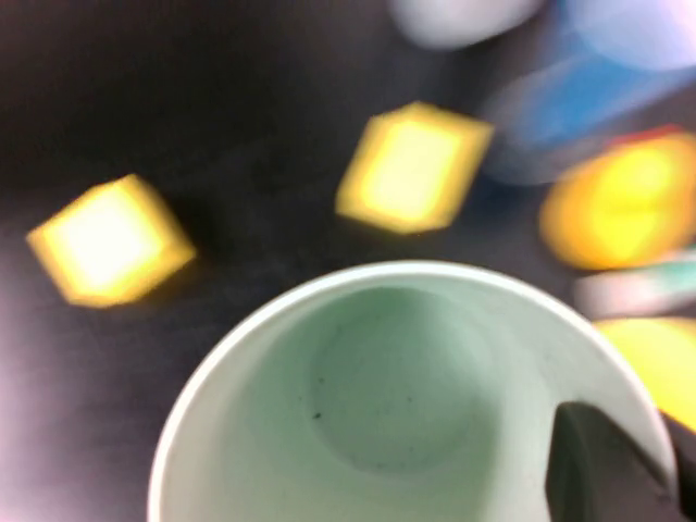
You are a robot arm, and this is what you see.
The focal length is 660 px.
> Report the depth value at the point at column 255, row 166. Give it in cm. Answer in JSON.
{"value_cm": 31.2}
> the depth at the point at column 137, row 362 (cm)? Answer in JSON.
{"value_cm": 30.1}
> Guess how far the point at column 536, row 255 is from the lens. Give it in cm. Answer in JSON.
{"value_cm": 30.7}
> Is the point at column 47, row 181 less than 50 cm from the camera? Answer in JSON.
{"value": true}
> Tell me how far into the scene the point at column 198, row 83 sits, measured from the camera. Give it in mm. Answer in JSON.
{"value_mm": 316}
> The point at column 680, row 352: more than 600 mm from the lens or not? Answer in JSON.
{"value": false}
